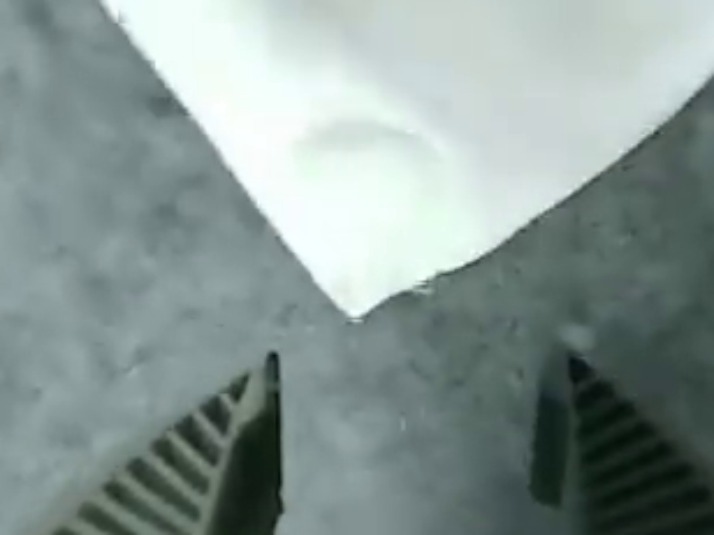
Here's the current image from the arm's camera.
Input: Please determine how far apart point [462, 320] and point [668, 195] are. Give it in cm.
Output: Measured point to point, point [462, 320] and point [668, 195] are 4.1 centimetres apart.
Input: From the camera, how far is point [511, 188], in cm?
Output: From where the picture was taken, point [511, 188] is about 17.4 centimetres away.
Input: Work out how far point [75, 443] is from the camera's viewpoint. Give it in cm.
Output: The camera sees point [75, 443] at a depth of 19.7 centimetres.
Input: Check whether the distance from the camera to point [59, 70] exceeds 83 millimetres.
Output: yes
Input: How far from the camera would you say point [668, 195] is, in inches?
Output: The distance between the lens and point [668, 195] is 7.0 inches.
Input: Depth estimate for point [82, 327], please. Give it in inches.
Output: Point [82, 327] is at a depth of 7.5 inches.
